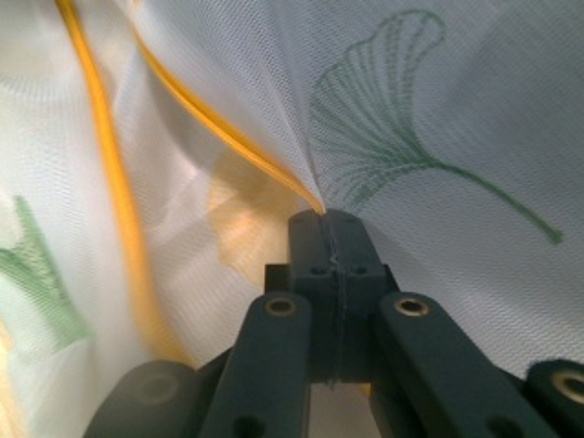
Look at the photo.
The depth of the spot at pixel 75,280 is 15cm.
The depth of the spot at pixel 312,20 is 13cm.
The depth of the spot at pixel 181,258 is 14cm.
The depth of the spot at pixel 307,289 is 8cm.
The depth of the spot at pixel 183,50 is 14cm.
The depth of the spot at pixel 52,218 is 16cm.
